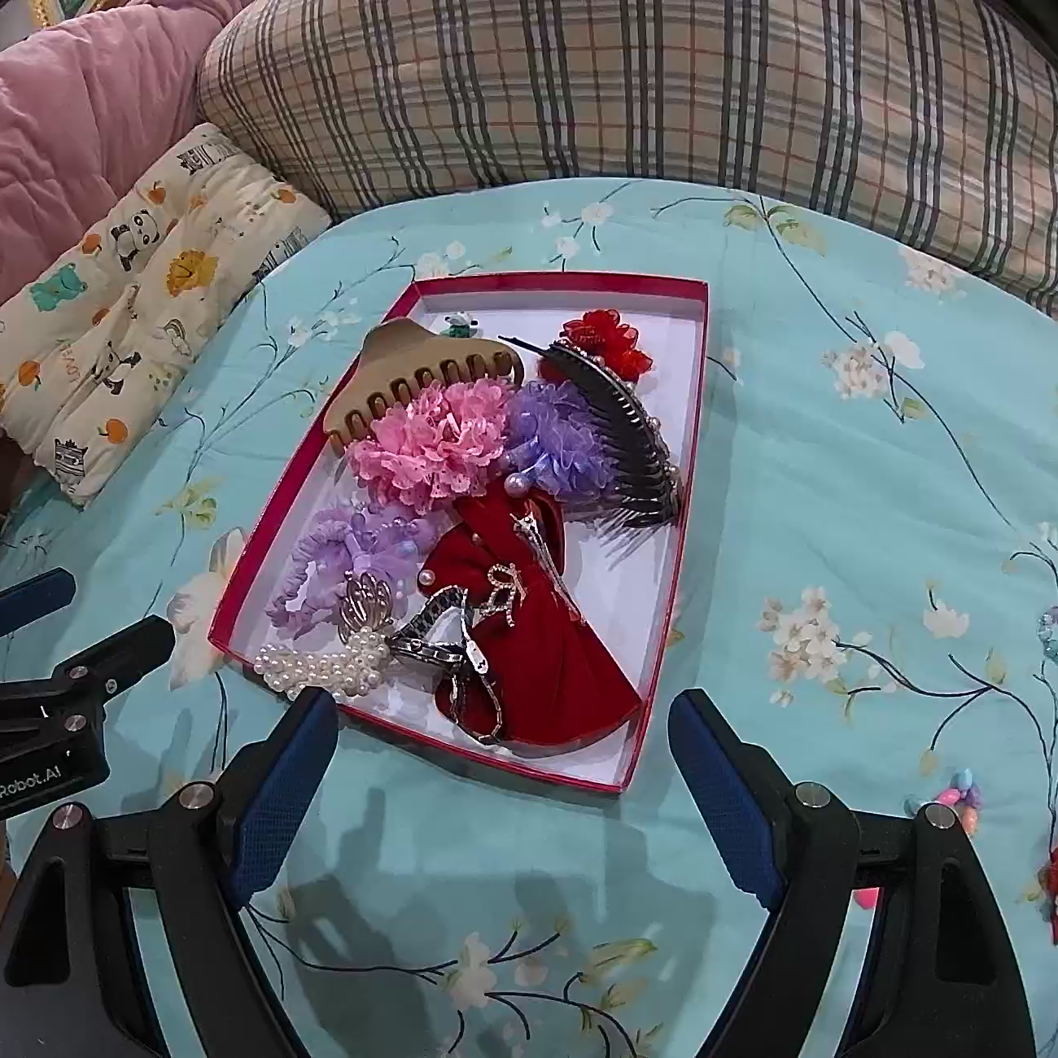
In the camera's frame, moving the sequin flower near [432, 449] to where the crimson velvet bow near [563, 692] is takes 5.6 centimetres to the right, 10.2 centimetres down and 5.0 centimetres back.
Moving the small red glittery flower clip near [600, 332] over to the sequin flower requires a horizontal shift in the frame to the left.
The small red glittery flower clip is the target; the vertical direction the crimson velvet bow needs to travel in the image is up.
